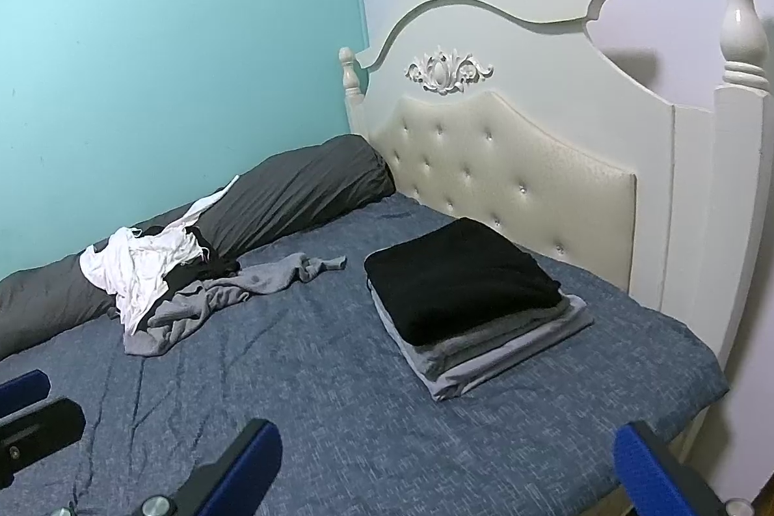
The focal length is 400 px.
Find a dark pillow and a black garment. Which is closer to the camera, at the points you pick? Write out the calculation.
Dark pillow: at (298, 189), depth ≈ 113.6 cm
Black garment: at (457, 277), depth ≈ 53.9 cm
Depths: 53.9 < 113.6
Answer: black garment
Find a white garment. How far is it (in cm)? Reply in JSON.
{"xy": [132, 269], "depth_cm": 88.5}
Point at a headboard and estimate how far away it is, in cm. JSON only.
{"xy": [497, 116], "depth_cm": 71.9}
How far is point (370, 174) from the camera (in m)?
1.204
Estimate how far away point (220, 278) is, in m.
0.897
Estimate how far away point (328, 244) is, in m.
1.089
